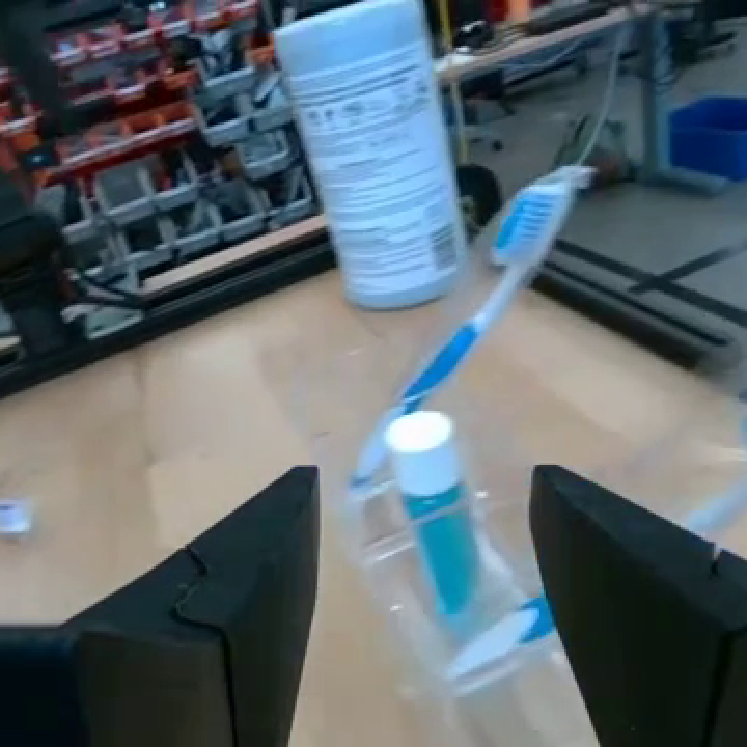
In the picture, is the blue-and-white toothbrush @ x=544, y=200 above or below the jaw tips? The blue-and-white toothbrush @ x=544, y=200 appears above the jaw tips in the picture.
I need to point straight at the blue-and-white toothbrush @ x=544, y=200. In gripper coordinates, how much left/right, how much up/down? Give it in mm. Shift 47 mm right and 34 mm up.
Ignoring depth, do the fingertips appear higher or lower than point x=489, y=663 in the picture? In the picture, the fingertips appear higher than point x=489, y=663.
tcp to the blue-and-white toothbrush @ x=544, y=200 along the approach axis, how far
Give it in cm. Close to 12.0 cm.
